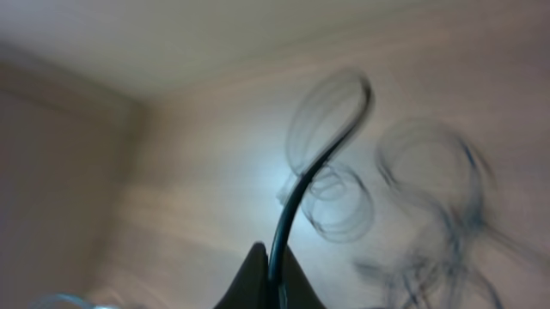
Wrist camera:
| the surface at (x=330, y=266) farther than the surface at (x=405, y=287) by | 60mm |
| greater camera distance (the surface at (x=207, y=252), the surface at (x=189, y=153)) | The surface at (x=189, y=153) |
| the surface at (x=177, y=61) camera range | 650mm |
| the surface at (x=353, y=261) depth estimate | 366mm |
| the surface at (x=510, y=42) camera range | 323mm |
